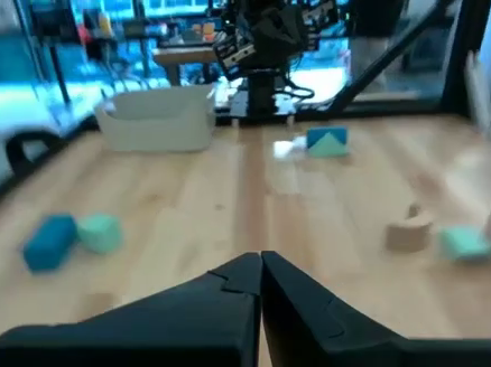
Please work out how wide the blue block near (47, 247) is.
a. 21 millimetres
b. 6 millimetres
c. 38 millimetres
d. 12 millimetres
c
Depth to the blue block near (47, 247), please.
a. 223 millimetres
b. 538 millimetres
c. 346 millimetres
c
